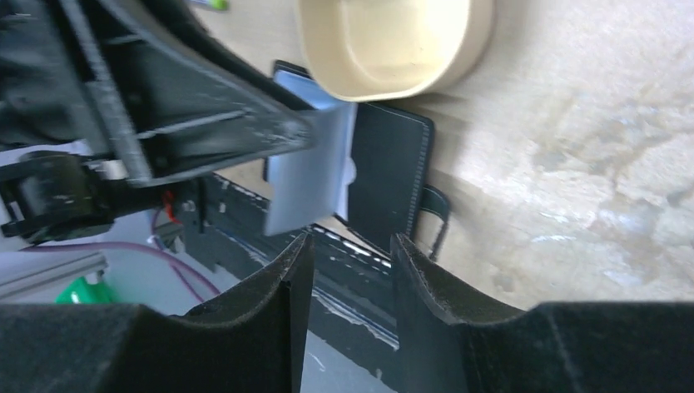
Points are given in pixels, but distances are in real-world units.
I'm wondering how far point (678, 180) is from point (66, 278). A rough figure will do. about 0.86 m
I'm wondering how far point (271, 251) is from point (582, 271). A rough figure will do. about 0.26 m
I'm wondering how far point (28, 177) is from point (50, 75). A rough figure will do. about 0.25 m
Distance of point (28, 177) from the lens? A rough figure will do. about 0.34 m
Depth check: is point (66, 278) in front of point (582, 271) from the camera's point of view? no
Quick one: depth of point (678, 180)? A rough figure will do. about 0.16 m
